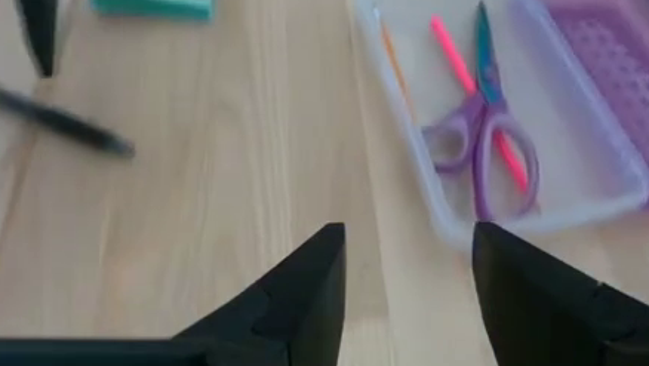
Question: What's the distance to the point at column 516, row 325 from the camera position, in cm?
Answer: Its depth is about 8.2 cm.

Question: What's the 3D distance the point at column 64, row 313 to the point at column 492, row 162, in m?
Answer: They're about 0.245 m apart.

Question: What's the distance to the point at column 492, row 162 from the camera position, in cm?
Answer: The camera is 29.7 cm from the point at column 492, row 162.

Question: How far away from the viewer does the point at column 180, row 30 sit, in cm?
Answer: It's roughly 32.9 cm from the lens.

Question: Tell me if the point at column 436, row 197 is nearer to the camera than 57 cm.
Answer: Yes

